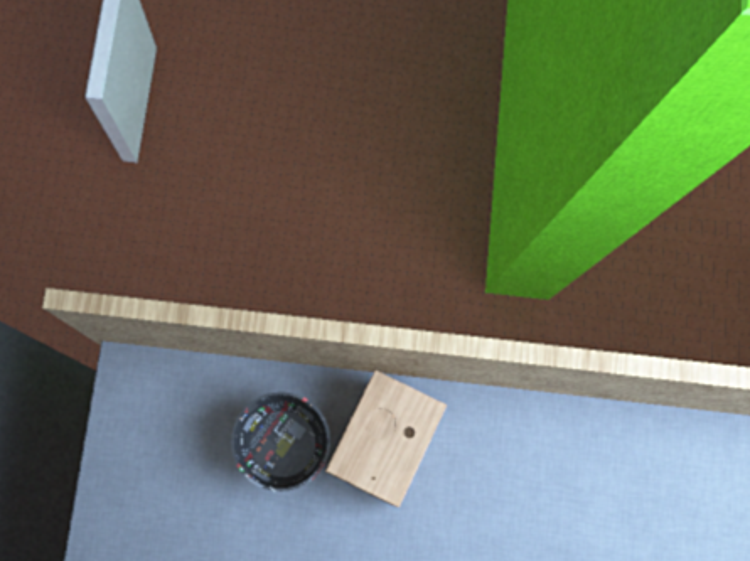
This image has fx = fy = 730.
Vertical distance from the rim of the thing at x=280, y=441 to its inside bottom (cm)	6 cm
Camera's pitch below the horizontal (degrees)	74 deg
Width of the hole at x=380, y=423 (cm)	3 cm
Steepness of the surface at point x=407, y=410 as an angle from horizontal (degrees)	0 deg
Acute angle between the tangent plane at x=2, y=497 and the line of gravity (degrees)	0 deg
